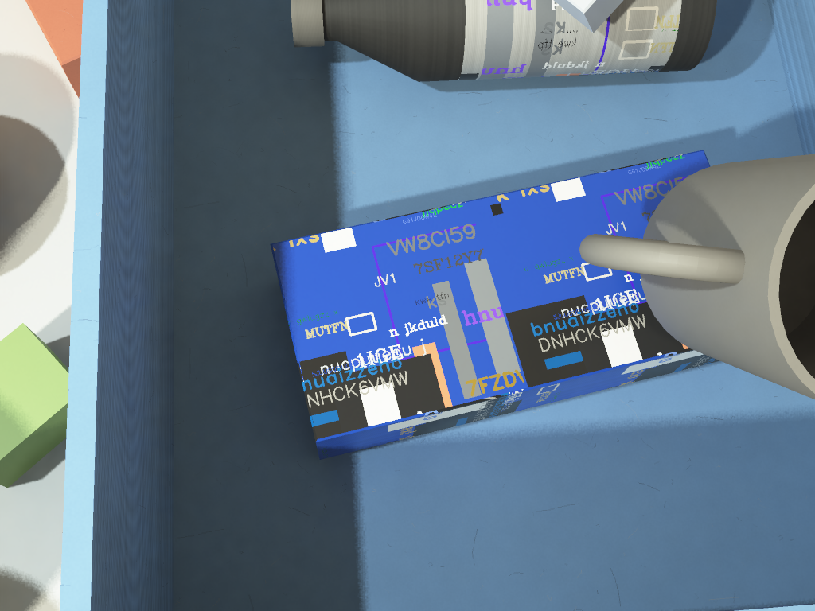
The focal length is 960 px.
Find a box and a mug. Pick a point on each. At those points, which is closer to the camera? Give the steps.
Box: pixel (475, 308), depth ≈ 36.7 cm
Mug: pixel (746, 268), depth ≈ 26.8 cm
Comparison: 26.8 < 36.7
Closer: mug
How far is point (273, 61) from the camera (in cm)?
44.3
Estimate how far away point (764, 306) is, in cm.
25.8
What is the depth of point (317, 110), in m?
0.43
